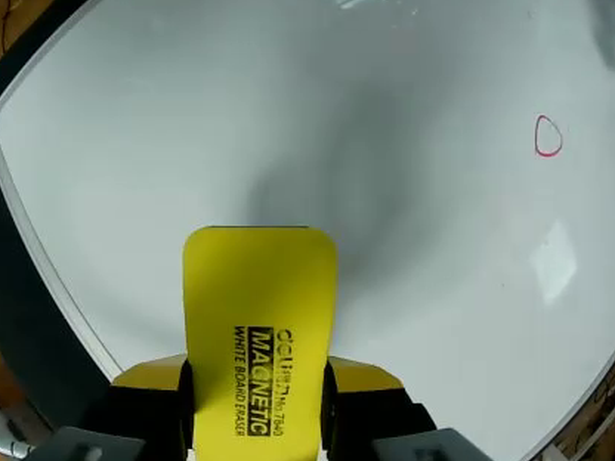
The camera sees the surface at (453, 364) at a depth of 7.1 in.
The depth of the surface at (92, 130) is 6.5 in.
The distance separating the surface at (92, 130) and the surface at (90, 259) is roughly 3.5 in.
